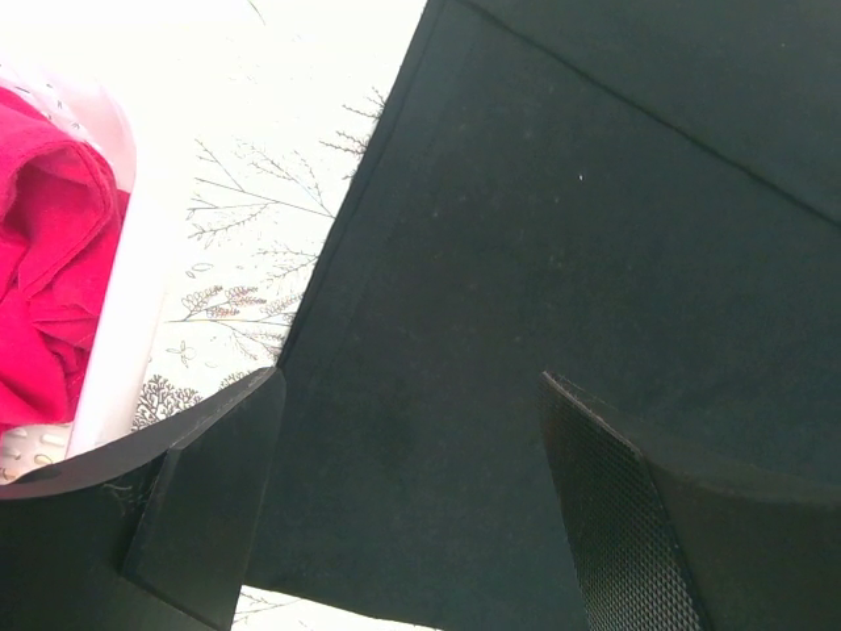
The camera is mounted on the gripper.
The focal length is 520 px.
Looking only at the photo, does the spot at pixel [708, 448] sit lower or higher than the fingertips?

lower

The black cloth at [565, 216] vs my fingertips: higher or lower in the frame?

higher

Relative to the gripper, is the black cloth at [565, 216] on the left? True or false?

false

